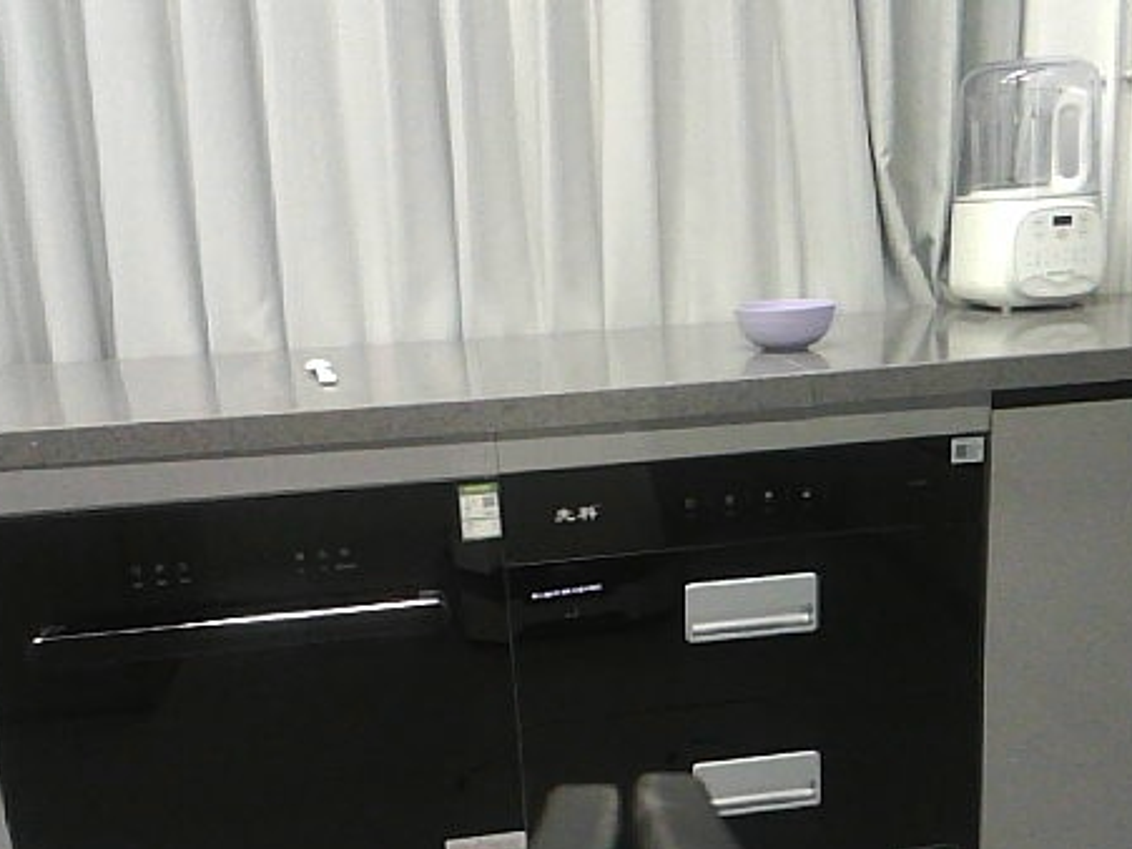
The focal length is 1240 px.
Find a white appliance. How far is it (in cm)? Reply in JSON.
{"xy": [1027, 244], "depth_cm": 185.5}
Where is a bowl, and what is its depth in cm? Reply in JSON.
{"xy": [781, 325], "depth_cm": 157.5}
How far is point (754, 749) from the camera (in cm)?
156.2
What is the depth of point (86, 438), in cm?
133.3
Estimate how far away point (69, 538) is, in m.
1.359
